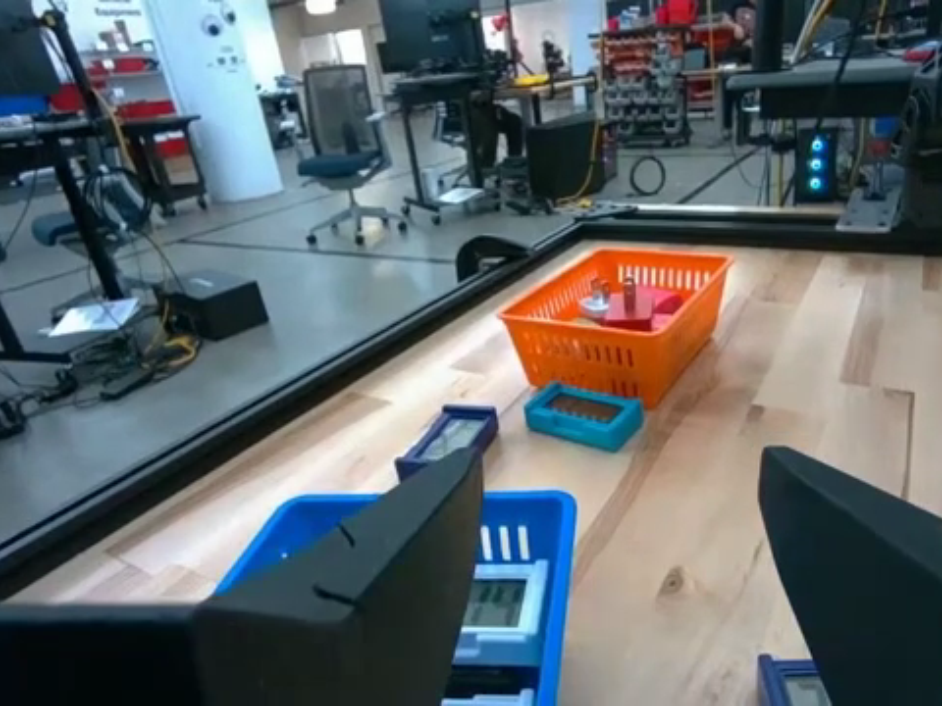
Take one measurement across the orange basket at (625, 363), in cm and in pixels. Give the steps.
Actual size ≈ 13.5 cm
Opposite edges: (518, 300), (709, 335)
Apparent size = sqrt((709 - 518)^2 + (335 - 300)^2) = 194 px
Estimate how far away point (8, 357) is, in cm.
265.3
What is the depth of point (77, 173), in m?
3.011
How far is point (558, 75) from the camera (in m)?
4.735
